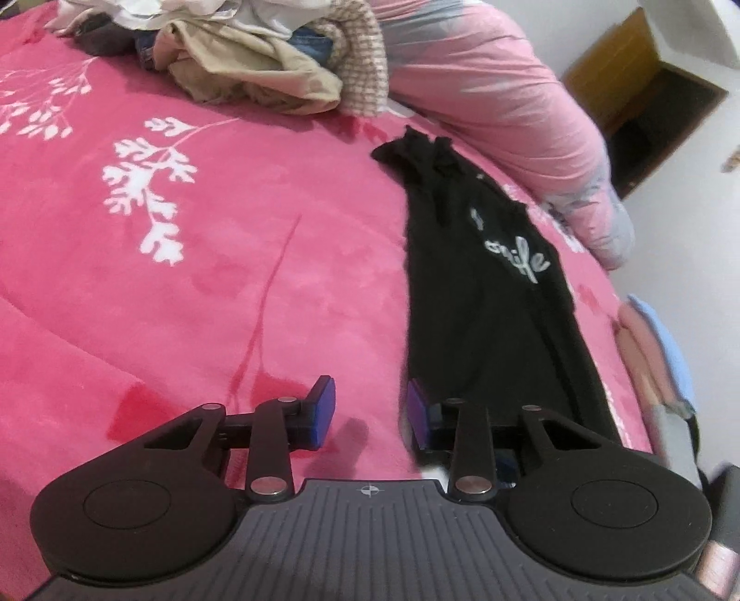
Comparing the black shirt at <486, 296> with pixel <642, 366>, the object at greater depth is pixel <642, 366>.
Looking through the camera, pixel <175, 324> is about 15.6 centimeters away.
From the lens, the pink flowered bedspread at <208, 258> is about 19.1 centimeters away.
